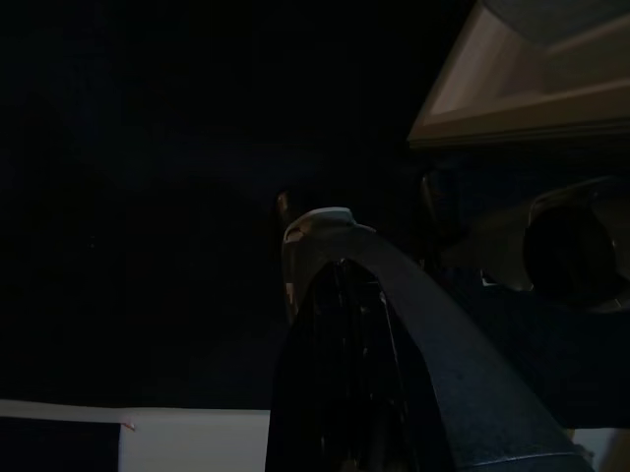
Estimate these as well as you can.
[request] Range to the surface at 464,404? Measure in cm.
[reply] 9.4 cm.
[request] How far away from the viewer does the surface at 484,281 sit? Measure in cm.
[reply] 68.5 cm.
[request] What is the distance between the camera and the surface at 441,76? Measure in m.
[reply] 0.591 m.
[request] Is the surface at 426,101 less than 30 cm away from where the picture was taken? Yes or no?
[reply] No.
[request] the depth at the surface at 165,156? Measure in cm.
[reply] 57.1 cm.
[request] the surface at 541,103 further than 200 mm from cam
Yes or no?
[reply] Yes.
